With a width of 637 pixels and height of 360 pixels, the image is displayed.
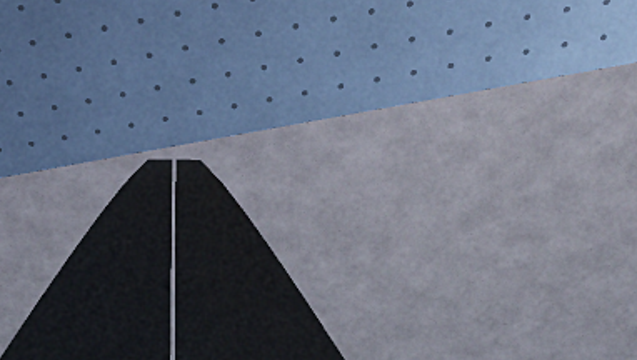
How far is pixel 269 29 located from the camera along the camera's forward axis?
1.649ft

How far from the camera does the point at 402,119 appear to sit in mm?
1478

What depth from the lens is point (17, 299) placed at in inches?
61.76

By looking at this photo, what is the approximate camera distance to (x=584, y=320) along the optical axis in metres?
1.881

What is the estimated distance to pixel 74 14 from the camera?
46.8 cm

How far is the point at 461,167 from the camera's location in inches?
61.76

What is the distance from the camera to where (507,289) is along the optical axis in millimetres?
1785

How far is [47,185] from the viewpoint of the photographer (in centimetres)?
141.5
